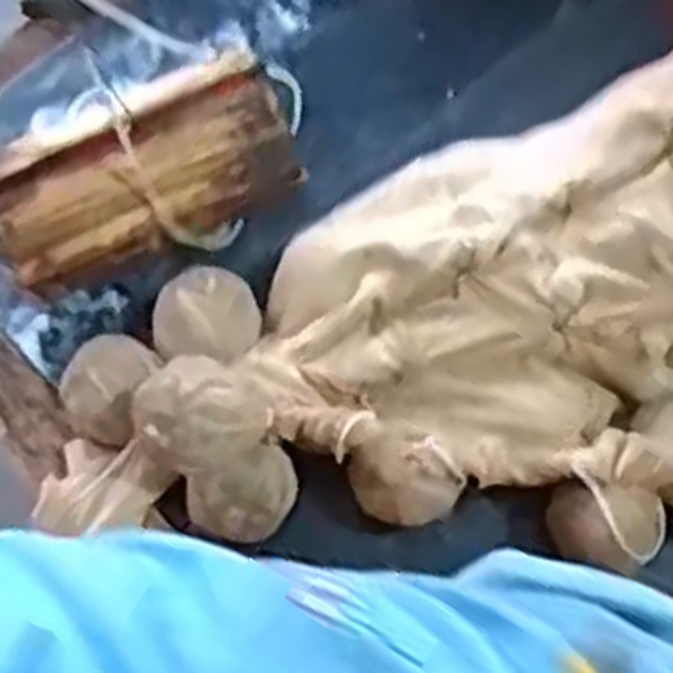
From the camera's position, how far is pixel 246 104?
0.394 metres

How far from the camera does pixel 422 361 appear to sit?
1.220 feet

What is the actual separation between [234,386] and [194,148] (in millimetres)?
84

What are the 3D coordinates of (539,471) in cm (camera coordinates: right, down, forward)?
(5.8, 3.8, 36.0)

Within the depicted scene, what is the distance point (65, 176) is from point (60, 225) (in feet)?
0.049

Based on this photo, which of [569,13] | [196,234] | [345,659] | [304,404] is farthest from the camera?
[569,13]

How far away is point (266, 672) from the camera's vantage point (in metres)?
0.227

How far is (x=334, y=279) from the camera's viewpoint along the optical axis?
0.381 meters

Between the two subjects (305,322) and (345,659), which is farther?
(305,322)

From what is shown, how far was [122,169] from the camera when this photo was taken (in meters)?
0.393

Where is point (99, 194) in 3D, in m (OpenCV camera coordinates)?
(-0.072, -0.043, 0.394)

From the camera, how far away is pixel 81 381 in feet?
1.260

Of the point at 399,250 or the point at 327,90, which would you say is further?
the point at 327,90

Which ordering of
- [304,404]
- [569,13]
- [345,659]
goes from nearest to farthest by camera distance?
[345,659], [304,404], [569,13]

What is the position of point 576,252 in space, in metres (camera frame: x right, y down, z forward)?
(0.071, -0.025, 0.376)

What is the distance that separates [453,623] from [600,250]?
164 mm

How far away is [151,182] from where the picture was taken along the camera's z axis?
0.396 meters

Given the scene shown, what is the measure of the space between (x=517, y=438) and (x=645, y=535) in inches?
1.80

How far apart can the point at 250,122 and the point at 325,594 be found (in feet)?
0.632

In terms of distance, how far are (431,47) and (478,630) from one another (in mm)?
256

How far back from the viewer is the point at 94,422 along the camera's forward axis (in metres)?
0.382

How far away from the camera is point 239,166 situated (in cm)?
40.3

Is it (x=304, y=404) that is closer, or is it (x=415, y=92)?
(x=304, y=404)
